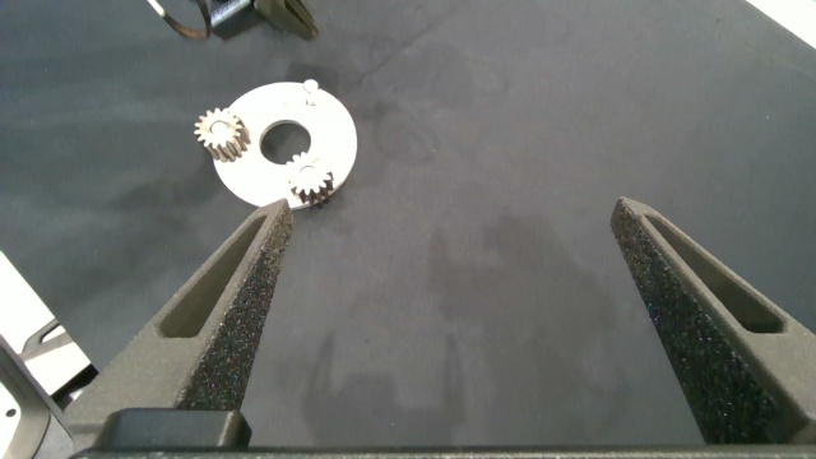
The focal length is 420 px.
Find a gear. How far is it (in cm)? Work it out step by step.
Position in the image: (222, 133)
Edge pixels: (205, 115), (241, 155)
Apparent span = √((241 − 205)² + (155 − 115)²) = 54 px
Actual span ≈ 4.8 cm
Distance from the camera = focal length × actual span / apparent span = 420 × 4.8 / 54 = 37.3 cm
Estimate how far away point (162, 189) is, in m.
0.39
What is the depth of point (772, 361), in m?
0.07
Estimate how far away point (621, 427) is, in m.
0.35
